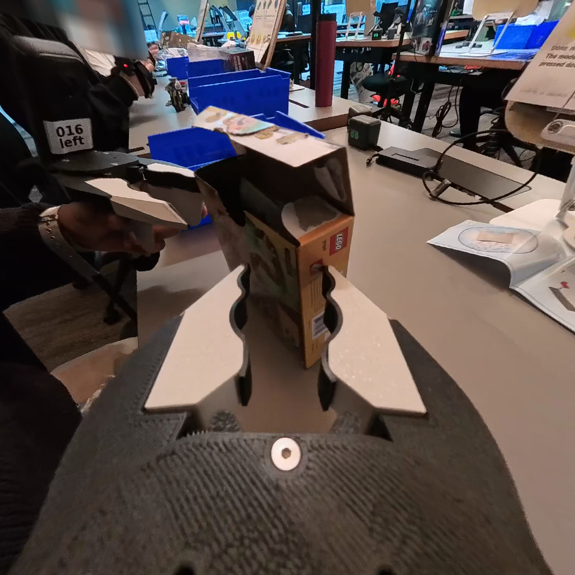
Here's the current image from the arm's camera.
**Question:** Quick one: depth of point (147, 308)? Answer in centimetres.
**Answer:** The depth is 30.9 centimetres.

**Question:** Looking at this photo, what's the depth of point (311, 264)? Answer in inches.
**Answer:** About 5.8 inches.

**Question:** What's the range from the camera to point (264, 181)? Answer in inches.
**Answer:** 6.8 inches from the camera.

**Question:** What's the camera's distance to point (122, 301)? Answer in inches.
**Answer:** Close to 40.5 inches.

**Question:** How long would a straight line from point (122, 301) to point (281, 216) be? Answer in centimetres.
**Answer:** 113.3 centimetres or so.

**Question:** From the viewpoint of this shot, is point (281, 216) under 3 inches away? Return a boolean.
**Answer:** false

